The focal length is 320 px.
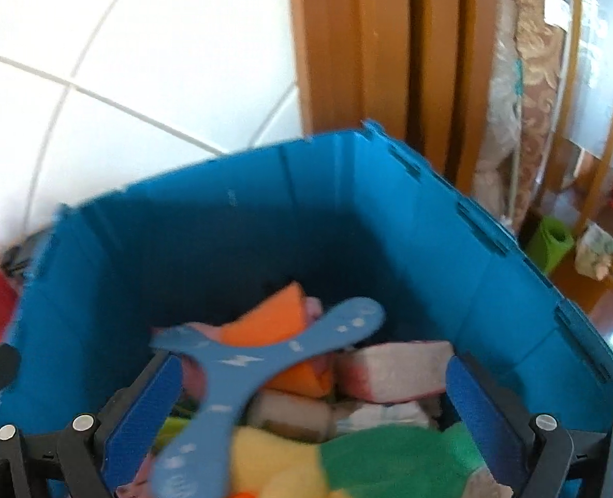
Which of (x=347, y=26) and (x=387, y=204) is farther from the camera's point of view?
(x=347, y=26)

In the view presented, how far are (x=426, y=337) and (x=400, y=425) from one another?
5.82 inches

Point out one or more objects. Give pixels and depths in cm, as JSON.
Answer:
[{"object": "crate", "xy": [228, 229], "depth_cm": 39.6}]

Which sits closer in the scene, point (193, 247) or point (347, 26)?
point (193, 247)

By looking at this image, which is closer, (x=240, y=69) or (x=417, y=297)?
(x=417, y=297)

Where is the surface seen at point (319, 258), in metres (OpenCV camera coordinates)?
(0.019, 0.013, 0.466)

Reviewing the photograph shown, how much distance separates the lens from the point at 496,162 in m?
0.78

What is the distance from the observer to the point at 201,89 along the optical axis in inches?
21.76

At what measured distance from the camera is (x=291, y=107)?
657mm

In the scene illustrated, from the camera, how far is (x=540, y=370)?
0.534 ft

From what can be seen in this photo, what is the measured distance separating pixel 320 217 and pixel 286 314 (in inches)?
6.27

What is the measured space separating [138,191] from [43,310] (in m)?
0.18

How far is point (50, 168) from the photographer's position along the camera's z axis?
48.8cm

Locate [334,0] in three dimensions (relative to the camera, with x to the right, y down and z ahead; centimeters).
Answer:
(4.5, -44.0, 43.8)

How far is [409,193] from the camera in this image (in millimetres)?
300

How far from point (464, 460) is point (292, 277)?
36.4cm

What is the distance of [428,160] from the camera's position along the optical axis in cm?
70.9

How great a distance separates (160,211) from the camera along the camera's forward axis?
1.166ft
